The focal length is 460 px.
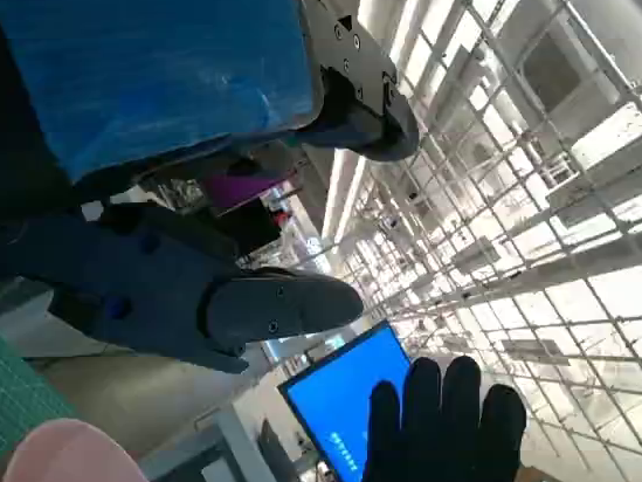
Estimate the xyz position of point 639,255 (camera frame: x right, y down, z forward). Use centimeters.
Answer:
(174.4, 8.0, 247.9)

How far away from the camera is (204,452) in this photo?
3.401 feet

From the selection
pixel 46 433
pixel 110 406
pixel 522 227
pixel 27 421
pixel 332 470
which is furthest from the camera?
pixel 522 227

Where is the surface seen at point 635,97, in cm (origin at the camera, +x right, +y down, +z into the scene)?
(148.6, -67.7, 214.6)

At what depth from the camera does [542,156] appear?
117.72 inches

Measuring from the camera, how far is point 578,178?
2.766 m

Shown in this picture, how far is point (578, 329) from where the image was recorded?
354.7 cm

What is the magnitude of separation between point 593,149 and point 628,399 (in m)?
2.026

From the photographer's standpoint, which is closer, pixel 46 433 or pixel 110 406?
pixel 46 433

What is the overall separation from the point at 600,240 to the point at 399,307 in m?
2.857

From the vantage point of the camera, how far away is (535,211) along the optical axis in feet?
10.868

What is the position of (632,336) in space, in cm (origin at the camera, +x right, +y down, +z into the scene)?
(208.8, 64.0, 302.8)

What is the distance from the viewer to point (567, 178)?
2843mm

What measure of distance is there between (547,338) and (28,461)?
4328 millimetres

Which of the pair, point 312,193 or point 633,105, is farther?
point 312,193

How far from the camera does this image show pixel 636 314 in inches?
113.99

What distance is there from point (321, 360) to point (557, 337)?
3.377m

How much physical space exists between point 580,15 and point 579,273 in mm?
1576

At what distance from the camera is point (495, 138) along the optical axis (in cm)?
332.9

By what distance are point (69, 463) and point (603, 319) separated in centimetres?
364.7

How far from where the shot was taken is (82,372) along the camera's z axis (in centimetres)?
193.1

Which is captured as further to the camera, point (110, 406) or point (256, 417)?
point (110, 406)

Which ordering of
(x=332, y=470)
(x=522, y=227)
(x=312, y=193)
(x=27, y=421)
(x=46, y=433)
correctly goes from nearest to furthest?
(x=46, y=433), (x=27, y=421), (x=332, y=470), (x=522, y=227), (x=312, y=193)
